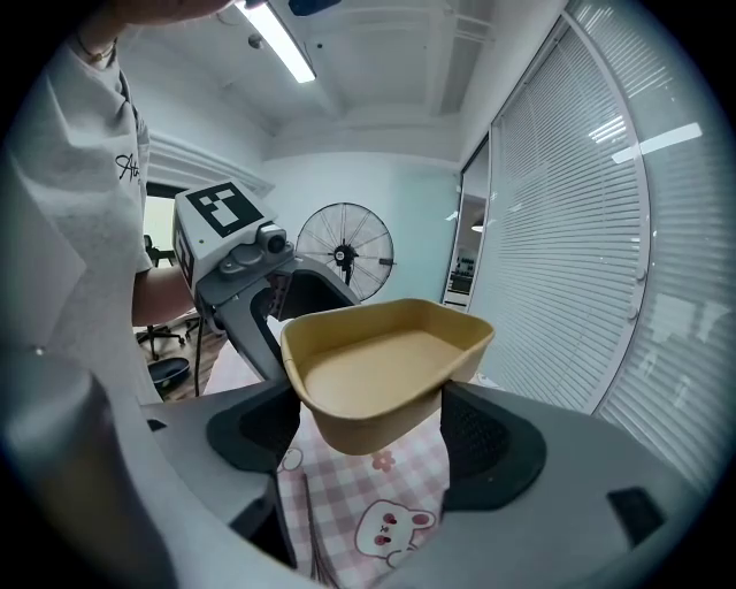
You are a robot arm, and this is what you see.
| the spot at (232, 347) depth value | 0.382m. |
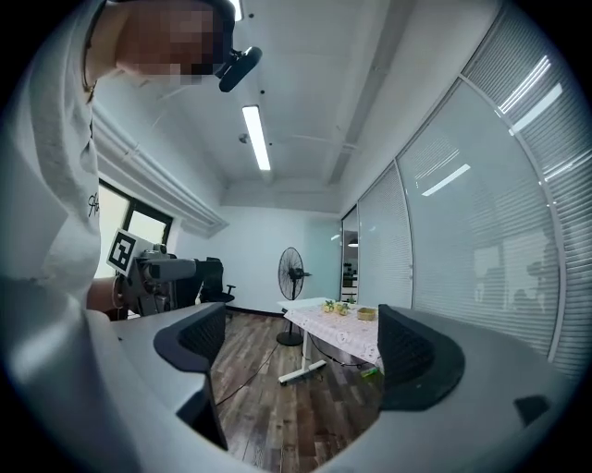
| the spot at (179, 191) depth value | 1.720m. |
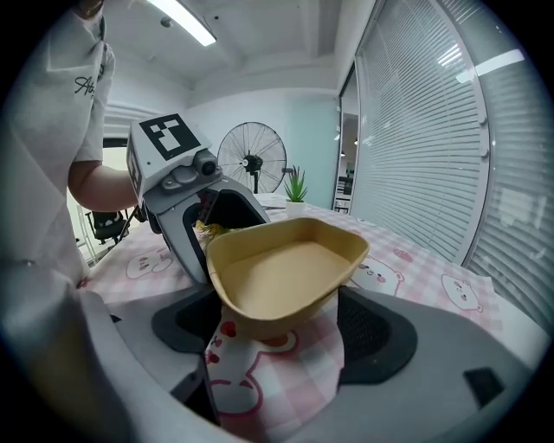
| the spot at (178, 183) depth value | 0.112m. |
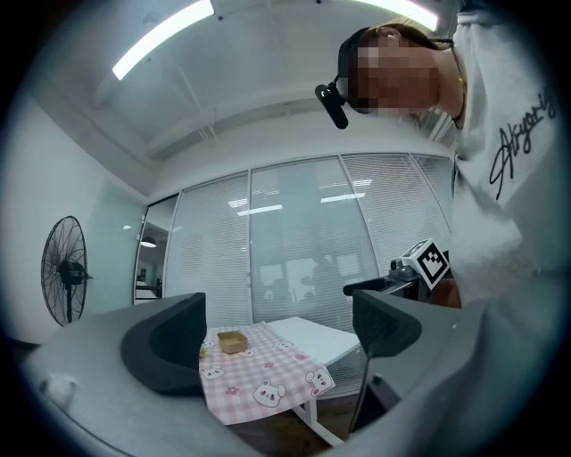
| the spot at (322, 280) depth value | 1.022m. |
